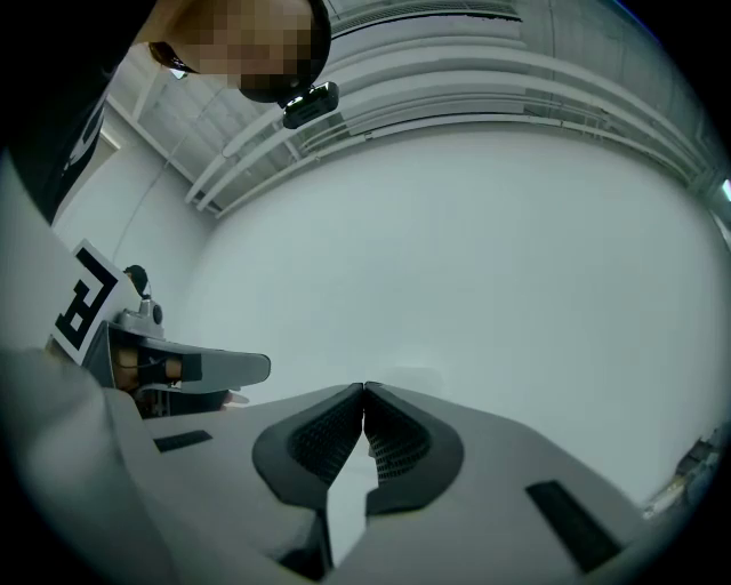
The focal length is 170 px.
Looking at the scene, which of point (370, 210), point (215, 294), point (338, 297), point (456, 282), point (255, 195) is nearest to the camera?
point (456, 282)

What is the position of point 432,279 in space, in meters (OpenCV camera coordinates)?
(0.179, -0.036, 0.452)

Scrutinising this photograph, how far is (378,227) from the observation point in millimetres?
607

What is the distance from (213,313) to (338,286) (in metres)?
0.869

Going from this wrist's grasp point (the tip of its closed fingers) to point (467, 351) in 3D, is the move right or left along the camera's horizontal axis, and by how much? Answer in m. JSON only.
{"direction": "right", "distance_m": 0.236}

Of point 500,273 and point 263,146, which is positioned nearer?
point 500,273

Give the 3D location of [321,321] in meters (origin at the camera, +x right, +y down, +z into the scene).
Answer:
(-0.140, 0.090, 0.521)

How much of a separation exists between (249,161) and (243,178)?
48.0 centimetres

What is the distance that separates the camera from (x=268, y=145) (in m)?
0.954

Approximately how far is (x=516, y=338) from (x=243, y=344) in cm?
90.6

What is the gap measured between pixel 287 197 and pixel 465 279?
1214 millimetres

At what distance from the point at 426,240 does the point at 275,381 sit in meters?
0.659

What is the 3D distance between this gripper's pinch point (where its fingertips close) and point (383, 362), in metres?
0.325

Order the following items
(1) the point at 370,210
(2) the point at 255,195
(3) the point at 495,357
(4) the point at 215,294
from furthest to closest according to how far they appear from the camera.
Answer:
(2) the point at 255,195 > (4) the point at 215,294 > (1) the point at 370,210 > (3) the point at 495,357

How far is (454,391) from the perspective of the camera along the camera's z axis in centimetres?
32.3

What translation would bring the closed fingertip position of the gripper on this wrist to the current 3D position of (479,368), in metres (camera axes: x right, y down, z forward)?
(0.255, 0.114, 0.217)

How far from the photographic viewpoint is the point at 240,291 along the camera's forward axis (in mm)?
776

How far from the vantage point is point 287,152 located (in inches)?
50.94

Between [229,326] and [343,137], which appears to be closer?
[229,326]

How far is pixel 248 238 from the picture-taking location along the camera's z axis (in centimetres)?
101.3

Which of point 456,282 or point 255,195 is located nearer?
point 456,282

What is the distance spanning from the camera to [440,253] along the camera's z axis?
47.7 cm

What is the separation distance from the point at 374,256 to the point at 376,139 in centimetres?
109.1

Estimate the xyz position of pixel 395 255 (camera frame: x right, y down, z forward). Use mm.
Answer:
(91, -116, 527)

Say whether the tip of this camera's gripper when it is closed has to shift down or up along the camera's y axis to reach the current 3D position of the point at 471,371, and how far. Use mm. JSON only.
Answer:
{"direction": "down", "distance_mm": 122}

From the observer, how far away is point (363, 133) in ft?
3.114

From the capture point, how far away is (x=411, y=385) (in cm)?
35.9
